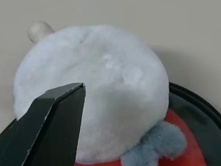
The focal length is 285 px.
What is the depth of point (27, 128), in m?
0.067
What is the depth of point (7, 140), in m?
0.064
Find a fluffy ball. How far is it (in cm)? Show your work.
Pixel: (92, 89)
Opposite edges: (90, 163), (91, 26)
Apparent span = √((91 - 90)² + (163 - 26)²) = 137 px
True span ≈ 6.8 cm
Depth = focal length × true span / apparent span = 285 × 6.8 / 137 = 14.1 cm
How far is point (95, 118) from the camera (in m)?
0.127
